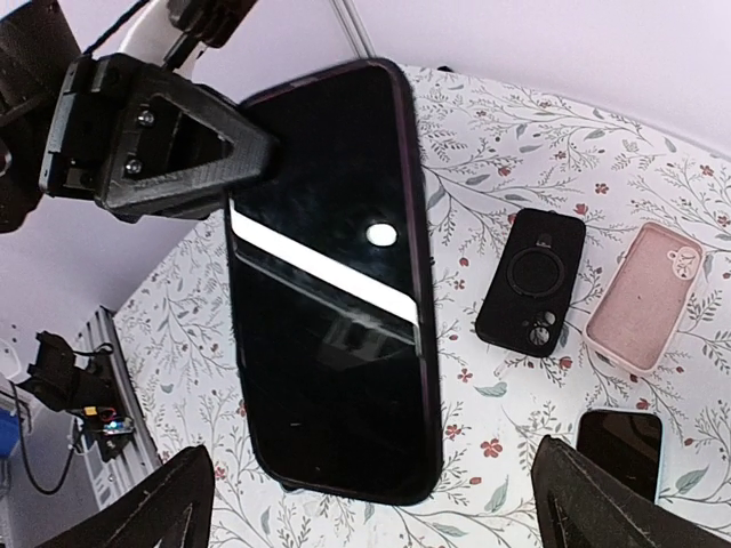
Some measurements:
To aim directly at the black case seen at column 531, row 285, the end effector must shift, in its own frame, down.
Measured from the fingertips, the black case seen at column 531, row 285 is 0.280 m away.
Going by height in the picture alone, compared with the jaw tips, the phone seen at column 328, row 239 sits higher.
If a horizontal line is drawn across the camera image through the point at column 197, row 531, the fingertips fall above it.
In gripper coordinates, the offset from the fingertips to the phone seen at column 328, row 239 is 0.013 m to the left, 0.045 m up and 0.050 m forward.
